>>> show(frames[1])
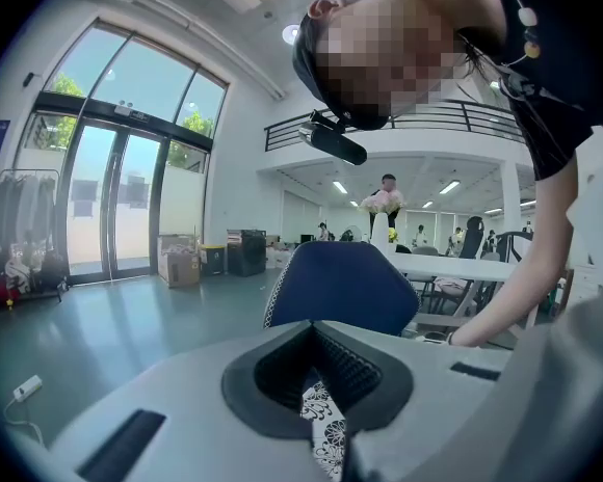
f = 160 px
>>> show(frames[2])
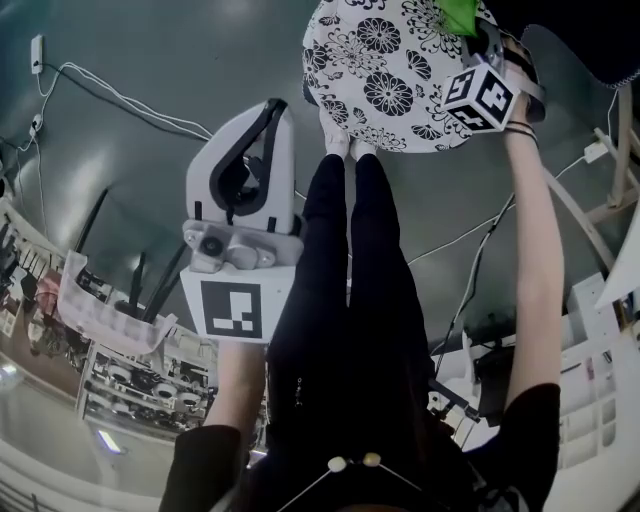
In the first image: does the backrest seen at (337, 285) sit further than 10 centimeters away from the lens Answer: yes
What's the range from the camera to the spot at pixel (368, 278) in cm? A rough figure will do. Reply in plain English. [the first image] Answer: By my estimate, the spot at pixel (368, 278) is 39 centimeters from the camera.
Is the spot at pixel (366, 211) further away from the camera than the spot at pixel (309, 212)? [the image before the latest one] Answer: no
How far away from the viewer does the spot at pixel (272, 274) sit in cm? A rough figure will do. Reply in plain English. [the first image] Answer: The z-distance from the camera to the spot at pixel (272, 274) is 298 centimeters.
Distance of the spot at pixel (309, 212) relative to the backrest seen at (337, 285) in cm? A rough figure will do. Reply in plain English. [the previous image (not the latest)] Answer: From the backrest seen at (337, 285) to the spot at pixel (309, 212) it is 602 centimeters.
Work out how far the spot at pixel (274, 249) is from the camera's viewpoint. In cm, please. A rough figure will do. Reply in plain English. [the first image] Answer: The scene depth at the spot at pixel (274, 249) is 348 centimeters.
